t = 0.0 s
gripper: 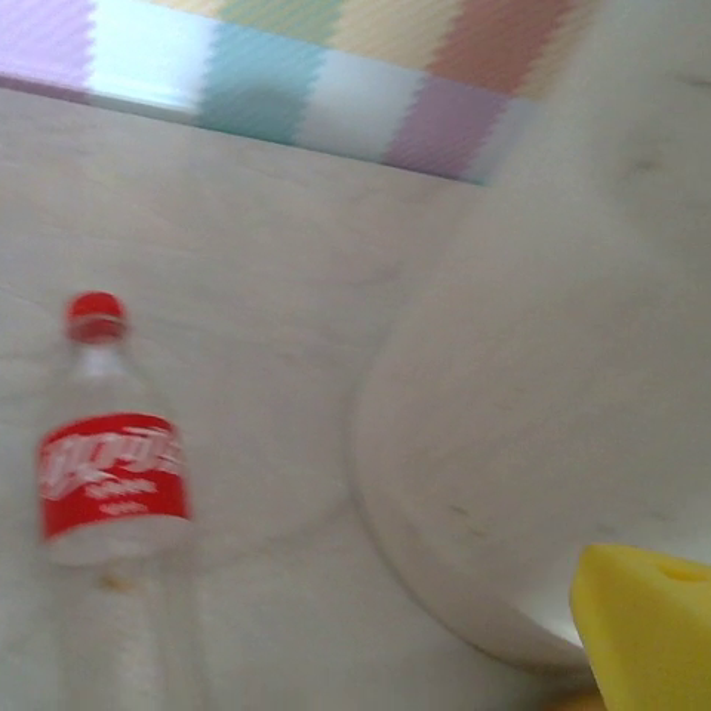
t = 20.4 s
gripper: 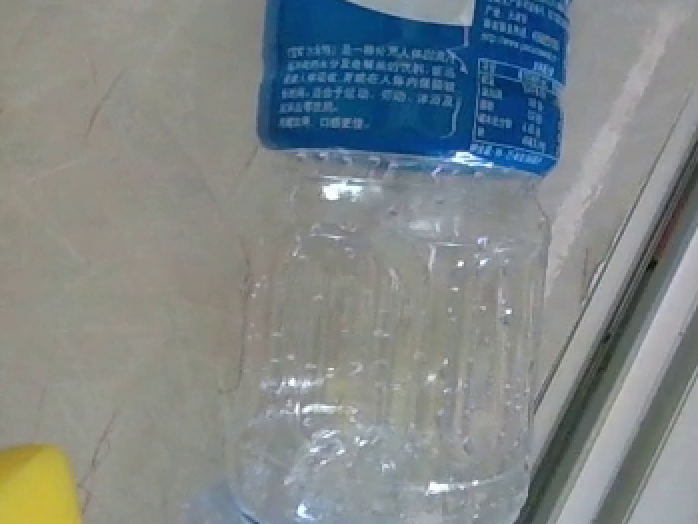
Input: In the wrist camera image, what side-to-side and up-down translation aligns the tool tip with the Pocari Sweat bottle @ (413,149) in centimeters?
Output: Left by 0.2 cm; up by 1.8 cm
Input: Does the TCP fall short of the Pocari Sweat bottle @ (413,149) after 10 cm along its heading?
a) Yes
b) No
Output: b) No
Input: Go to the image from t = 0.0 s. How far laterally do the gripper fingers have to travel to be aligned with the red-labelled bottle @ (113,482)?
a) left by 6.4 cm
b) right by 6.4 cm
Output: a) left by 6.4 cm
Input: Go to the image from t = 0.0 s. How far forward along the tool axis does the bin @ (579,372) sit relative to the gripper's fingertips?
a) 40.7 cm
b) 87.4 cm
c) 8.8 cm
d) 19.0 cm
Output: c) 8.8 cm
